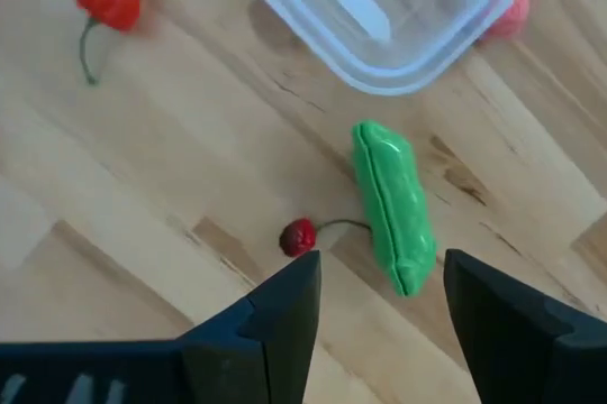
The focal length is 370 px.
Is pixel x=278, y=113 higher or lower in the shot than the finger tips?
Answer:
Higher
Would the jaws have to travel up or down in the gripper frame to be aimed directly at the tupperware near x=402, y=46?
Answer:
Up
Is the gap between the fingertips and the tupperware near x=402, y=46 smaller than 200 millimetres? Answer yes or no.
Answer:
Yes
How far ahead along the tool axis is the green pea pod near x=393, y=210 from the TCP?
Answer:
70 millimetres
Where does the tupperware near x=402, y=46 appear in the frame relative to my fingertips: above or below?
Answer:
Above
